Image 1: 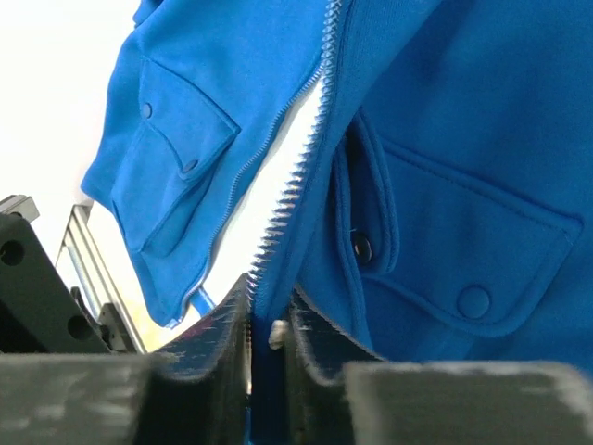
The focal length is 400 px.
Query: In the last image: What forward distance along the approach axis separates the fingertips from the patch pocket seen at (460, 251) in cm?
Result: about 3.7 cm
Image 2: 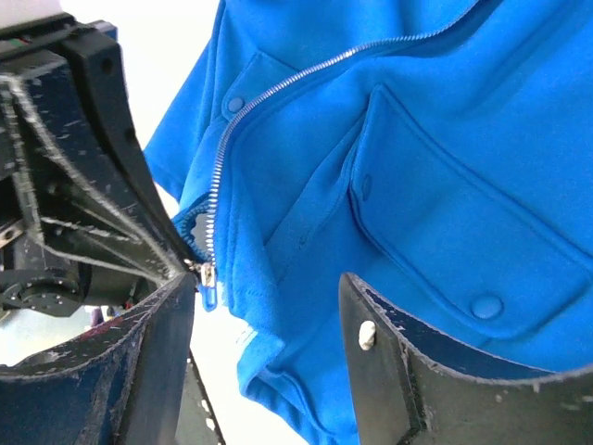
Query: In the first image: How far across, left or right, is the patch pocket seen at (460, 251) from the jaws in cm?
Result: 9.4 cm right
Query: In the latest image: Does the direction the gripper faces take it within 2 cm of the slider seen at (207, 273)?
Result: no
